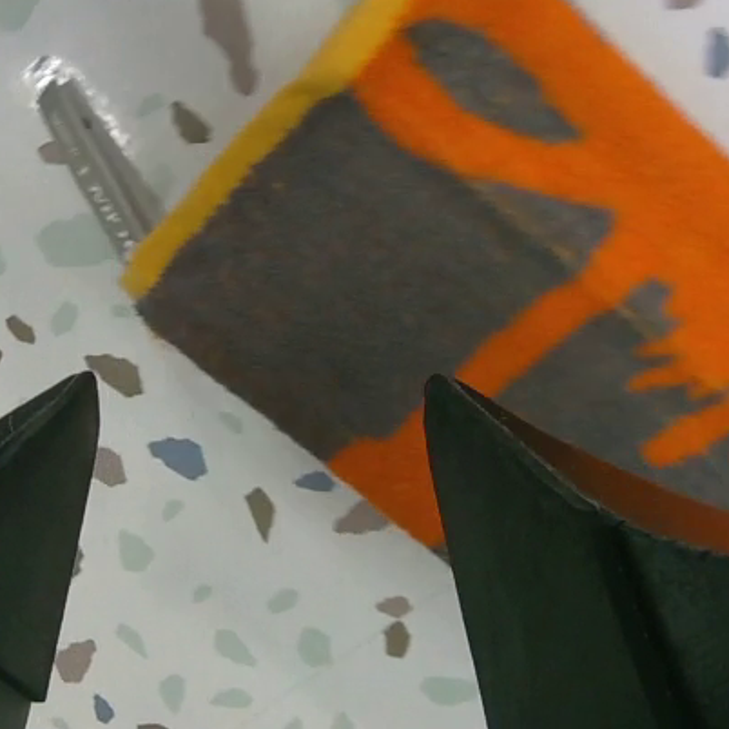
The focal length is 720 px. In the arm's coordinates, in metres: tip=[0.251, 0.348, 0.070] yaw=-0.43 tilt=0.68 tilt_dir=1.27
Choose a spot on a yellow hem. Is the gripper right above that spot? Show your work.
Yellow hem: pixel (367, 24)
Spot straight below the gripper: (278, 342)
Offset right in the picture ≈ 0.021 m
Offset up in the picture ≈ 0.078 m
Picture right, in the arm's axes = (cos(yaw), sin(yaw)) = (cos(-0.43), sin(-0.43)) = (0.909, -0.417)
Picture up, in the arm's axes = (-sin(yaw), cos(yaw)) = (0.417, 0.909)
Move = offset right × picture right + offset up × picture up = 0.021 × (0.909, -0.417) + 0.078 × (0.417, 0.909) = (0.052, 0.062) m
Goal = tip + move = (0.251, 0.348) + (0.052, 0.062) = (0.303, 0.410) m
Distance to move = √(0.052² + 0.062²) = 0.081 m
Lined up (within 0.02 m)? 0.081 ≥ 0.02, so no
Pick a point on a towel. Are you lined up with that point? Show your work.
Towel: pixel (472, 196)
Spot straight below the gripper: (278, 342)
Offset right in the picture ≈ 0.047 m
Offset up in the picture ≈ 0.038 m
Picture right, in the arm's axes = (cos(yaw), sin(yaw)) = (cos(-0.43), sin(-0.43)) = (0.909, -0.417)
Picture up, in the arm's axes = (-sin(yaw), cos(yaw)) = (0.417, 0.909)
Move = offset right × picture right + offset up × picture up = 0.047 × (0.909, -0.417) + 0.038 × (0.417, 0.909) = (0.059, 0.015) m
Goal = tip + move = (0.251, 0.348) + (0.059, 0.015) = (0.310, 0.363) m
Distance to move = √(0.059² + 0.015²) = 0.061 m
Lined up (within 0.02 m)? 0.061 ≥ 0.02, so no
